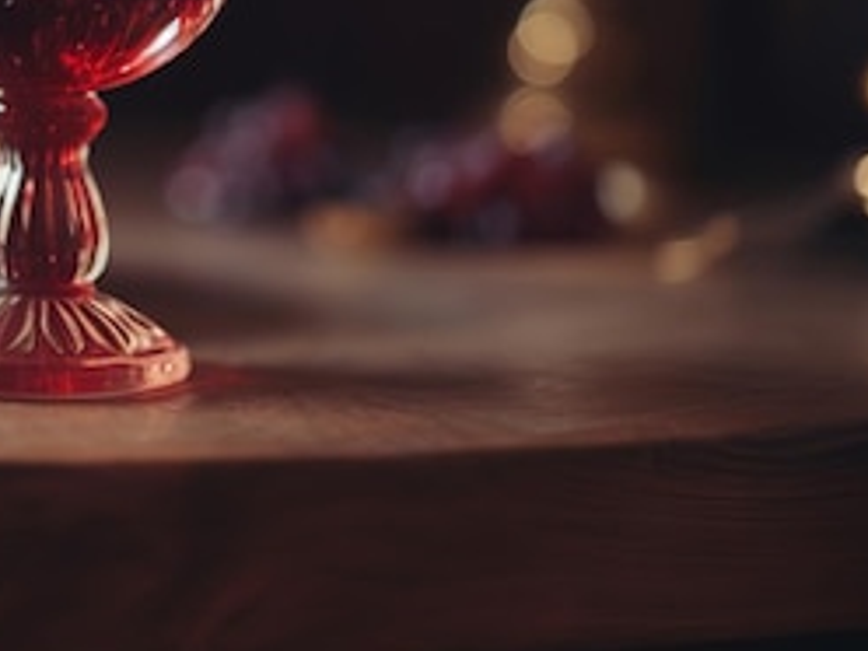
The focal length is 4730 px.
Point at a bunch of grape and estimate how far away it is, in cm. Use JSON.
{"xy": [386, 180], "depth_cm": 136.9}
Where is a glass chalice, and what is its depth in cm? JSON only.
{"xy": [40, 43], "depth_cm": 106.2}
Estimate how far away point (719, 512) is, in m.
1.023
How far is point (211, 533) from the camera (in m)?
0.996
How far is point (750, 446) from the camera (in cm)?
103.0
